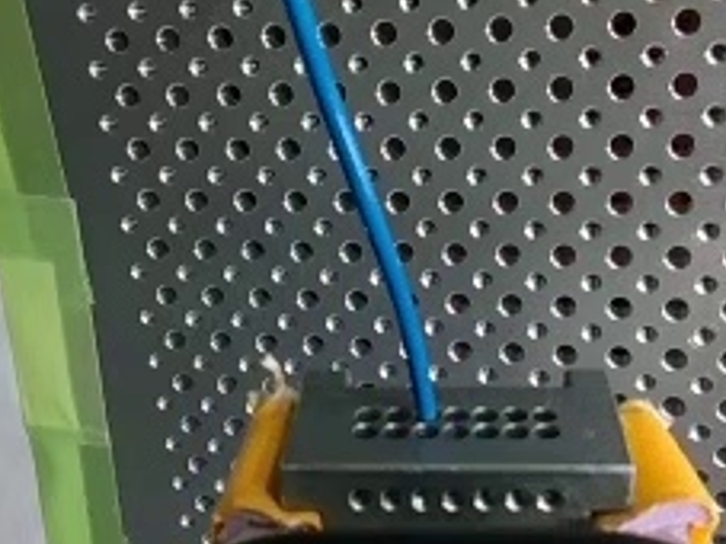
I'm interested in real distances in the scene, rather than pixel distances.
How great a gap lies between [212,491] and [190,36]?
0.644ft

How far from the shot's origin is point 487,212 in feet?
1.13

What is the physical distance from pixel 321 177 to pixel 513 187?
73mm

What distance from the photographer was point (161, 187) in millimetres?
379

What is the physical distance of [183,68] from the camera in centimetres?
35.8

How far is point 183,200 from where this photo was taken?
378mm

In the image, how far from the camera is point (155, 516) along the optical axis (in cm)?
44.5

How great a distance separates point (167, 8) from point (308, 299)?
0.390ft

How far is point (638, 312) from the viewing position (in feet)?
1.13

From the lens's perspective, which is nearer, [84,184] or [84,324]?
[84,184]

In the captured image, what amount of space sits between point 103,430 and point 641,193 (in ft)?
0.83

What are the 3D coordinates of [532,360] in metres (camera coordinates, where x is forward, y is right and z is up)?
(0.362, 0.065, -0.034)

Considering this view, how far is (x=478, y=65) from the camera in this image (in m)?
0.33

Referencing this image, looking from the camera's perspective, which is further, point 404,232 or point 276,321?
point 276,321

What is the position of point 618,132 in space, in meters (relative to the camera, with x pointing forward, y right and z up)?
(0.322, 0.087, 0.047)

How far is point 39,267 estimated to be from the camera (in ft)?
1.34
